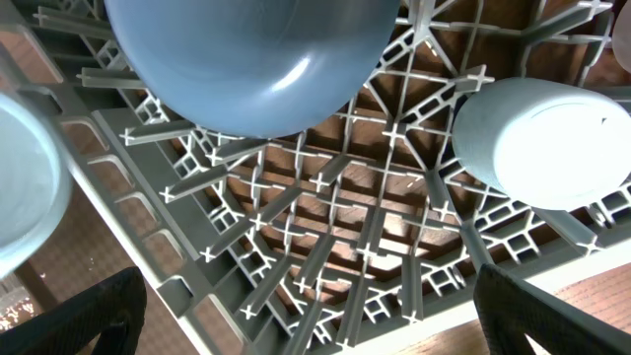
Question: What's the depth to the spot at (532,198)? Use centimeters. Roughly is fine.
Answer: 15 centimeters

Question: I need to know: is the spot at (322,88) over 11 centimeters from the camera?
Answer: Yep

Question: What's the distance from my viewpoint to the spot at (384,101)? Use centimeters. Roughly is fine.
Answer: 26 centimeters

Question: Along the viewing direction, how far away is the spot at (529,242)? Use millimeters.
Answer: 245 millimeters

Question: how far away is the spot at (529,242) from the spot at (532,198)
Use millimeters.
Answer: 118 millimeters

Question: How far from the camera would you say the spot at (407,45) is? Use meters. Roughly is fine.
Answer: 0.24 meters

